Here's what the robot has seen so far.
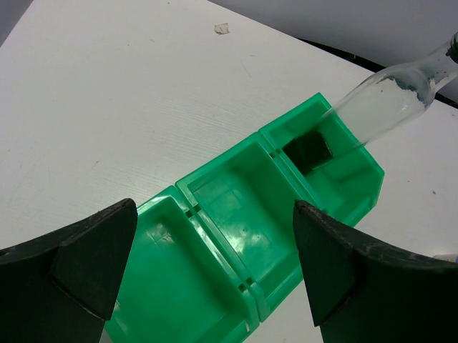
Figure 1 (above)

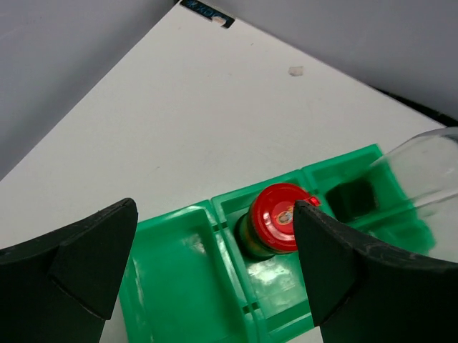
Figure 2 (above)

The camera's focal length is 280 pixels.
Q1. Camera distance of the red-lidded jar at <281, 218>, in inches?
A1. 10.3

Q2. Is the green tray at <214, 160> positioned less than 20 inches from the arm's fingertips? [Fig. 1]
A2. Yes

